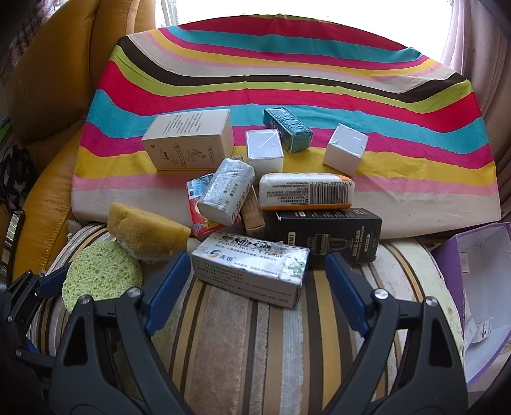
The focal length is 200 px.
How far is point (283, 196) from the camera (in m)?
0.143
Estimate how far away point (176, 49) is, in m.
0.379
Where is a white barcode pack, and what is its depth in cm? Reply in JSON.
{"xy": [307, 192], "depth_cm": 14.2}
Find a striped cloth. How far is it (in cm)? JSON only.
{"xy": [287, 80], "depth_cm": 35.9}
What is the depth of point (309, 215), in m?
0.138
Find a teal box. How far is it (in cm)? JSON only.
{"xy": [287, 128], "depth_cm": 21.1}
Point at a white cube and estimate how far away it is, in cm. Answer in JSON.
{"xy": [345, 150], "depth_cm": 18.5}
